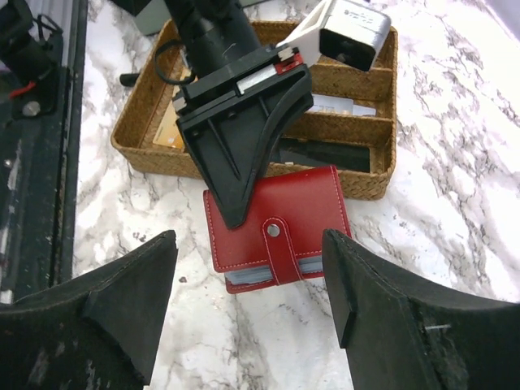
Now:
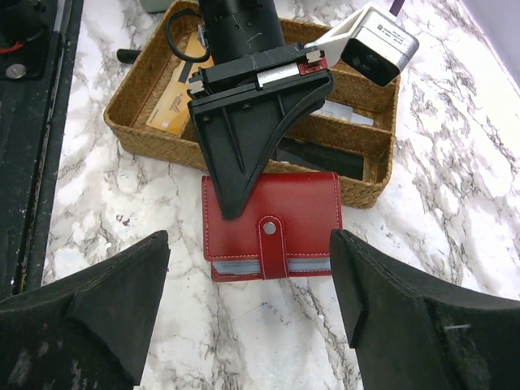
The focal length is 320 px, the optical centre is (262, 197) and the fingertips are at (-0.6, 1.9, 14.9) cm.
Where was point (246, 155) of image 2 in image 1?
[240, 162]
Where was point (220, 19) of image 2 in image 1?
[196, 39]
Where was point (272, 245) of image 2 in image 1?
[279, 248]
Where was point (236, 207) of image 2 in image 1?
[238, 214]
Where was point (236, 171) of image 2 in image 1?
[233, 179]
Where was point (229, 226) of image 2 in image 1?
[234, 234]
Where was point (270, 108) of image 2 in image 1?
[255, 112]
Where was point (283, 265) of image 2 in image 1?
[293, 266]
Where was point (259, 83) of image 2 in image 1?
[240, 90]
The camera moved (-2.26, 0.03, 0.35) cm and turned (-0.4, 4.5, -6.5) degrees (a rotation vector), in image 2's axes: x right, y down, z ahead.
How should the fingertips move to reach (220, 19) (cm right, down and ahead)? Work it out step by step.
Match in image 1: (196, 39)
Lens distortion: small
Without the rotation = (196, 39) rotated by (0.4, -4.5, 6.5) degrees = (188, 25)
Parallax in x = 188 - 220 = -32 px
Pixels from centre = 188 - 262 = -74 px
Depth = (focal length * move right - pixels from centre * move ahead) / parallax = (320 * (-2.26) - (-74) * 0.35) / (-32) = (-723.2 - (-25.9)) / (-32) = -697.3 / (-32) = 21.8 cm
Right of the camera ≈ -2.9 cm
Down from the camera ≈ -12.3 cm
Offset = (right, down, depth) - fingertips = (-2.9, -12.3, 21.8) - (-0.6, 1.9, 14.9) = (-2.3, -14.2, 6.9) cm
If I closed now, would that point be between the fingertips? no
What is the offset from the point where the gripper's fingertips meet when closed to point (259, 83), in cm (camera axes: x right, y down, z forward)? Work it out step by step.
Match in image 1: (240, 90)
Lens distortion: small
Without the rotation = (240, 90) rotated by (0.4, -4.5, 6.5) degrees = (227, 83)
Parallax in x = 227 - 259 = -32 px
Pixels from centre = 227 - 262 = -35 px
Depth = (focal length * move right - pixels from centre * move ahead) / parallax = (320 * (-2.26) - (-35) * 0.35) / (-32) = (-723.2 - (-12.25)) / (-32) = -710.95 / (-32) = 22.2 cm
Right of the camera = (x - centre x) * depth / focal length = (259 - 262) * 22.2 / 320 = -0.2 cm
Down from the camera = (y - centre y) * depth / focal length = (83 - 197) * 22.2 / 320 = -7.9 cm
Offset = (right, down, depth) - fingertips = (-0.2, -7.9, 22.2) - (-0.6, 1.9, 14.9) = (0.4, -9.8, 7.3) cm
If I closed now, would that point be between the fingertips? no
